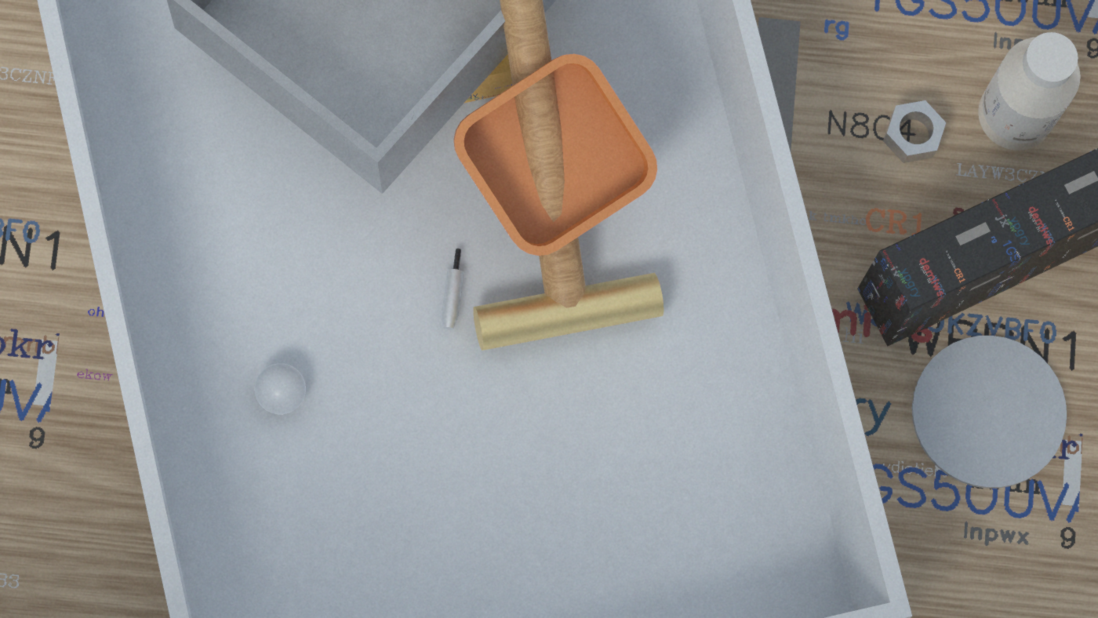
In the real scene, pixel (285, 288) and the tray near (590, 157) are separated by 0.7ft, point to point.
Measured point to point, pixel (478, 446) and the nut near (921, 115) are 1.1ft apart.
The 3D distance between the hammer near (547, 169) and the bottle near (1030, 91) comes to 0.9ft.
From the lens, the tray near (590, 157) is about 6.7ft away.
